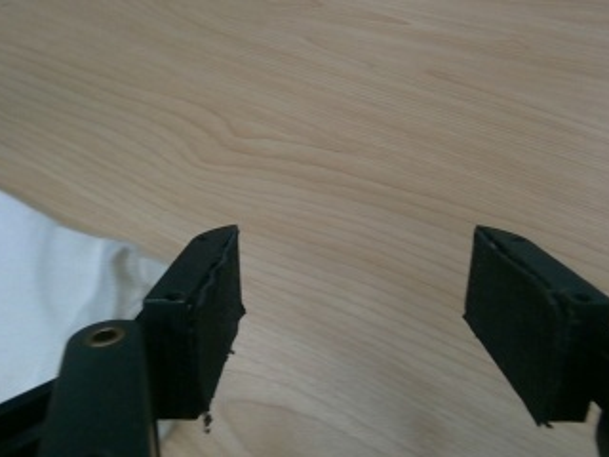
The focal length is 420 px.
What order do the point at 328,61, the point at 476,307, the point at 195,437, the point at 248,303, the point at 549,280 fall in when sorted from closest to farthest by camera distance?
1. the point at 549,280
2. the point at 476,307
3. the point at 195,437
4. the point at 248,303
5. the point at 328,61

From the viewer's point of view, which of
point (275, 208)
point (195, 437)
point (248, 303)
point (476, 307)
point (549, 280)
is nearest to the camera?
point (549, 280)

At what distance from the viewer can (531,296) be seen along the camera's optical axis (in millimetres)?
74

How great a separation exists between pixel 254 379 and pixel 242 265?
0.049 m

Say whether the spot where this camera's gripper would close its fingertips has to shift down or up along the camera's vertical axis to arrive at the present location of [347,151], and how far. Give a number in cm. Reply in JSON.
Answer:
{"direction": "up", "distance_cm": 4.6}

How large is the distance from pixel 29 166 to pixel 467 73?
10.12 inches

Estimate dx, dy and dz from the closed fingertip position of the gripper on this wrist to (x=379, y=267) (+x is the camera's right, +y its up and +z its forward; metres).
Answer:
(0.018, -0.010, 0.057)

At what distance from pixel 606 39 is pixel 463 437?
281mm

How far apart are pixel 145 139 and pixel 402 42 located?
17.9 cm

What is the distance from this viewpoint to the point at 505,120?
22.2 centimetres

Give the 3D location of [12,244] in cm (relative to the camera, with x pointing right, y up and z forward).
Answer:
(-12.2, -0.7, 17.6)

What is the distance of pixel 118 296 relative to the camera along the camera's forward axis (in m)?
0.161

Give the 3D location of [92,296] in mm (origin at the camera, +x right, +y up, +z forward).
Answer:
(-78, -25, 155)

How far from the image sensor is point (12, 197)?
0.627 feet

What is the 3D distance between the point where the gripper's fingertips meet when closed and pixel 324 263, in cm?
6.2

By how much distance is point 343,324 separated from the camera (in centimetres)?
15.5

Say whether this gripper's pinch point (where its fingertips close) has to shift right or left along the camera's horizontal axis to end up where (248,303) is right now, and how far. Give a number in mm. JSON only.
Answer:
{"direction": "left", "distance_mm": 35}

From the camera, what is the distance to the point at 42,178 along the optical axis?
0.218 m

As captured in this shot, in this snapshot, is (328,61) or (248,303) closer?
(248,303)

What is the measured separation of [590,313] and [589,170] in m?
0.166

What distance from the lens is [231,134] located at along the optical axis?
23.0 centimetres

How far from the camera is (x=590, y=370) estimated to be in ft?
0.220

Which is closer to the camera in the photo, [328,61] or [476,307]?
[476,307]

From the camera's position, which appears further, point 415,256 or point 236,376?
point 415,256

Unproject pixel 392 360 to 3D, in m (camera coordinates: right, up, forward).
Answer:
(0.031, -0.047, 0.145)

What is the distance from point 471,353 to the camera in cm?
14.5

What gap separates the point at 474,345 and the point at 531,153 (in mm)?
113
